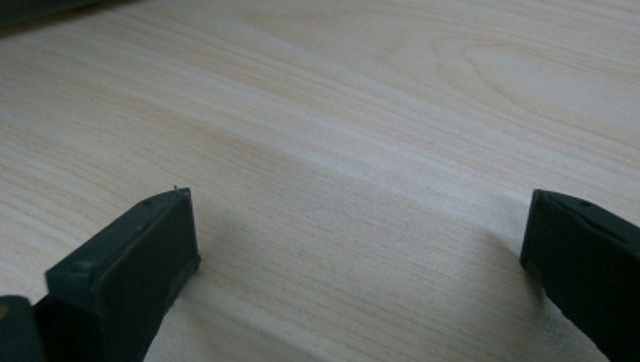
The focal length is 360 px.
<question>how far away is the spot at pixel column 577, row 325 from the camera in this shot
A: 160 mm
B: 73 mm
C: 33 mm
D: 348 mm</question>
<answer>B: 73 mm</answer>
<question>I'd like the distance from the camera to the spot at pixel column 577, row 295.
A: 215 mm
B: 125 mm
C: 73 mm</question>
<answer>C: 73 mm</answer>
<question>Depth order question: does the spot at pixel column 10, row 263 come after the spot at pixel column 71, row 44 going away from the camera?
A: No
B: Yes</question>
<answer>A: No</answer>
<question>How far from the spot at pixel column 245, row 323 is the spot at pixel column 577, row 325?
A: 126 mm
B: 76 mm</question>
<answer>B: 76 mm</answer>
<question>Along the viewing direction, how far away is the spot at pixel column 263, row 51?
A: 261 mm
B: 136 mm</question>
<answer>B: 136 mm</answer>
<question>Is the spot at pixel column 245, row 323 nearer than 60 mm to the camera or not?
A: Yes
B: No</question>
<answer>B: No</answer>
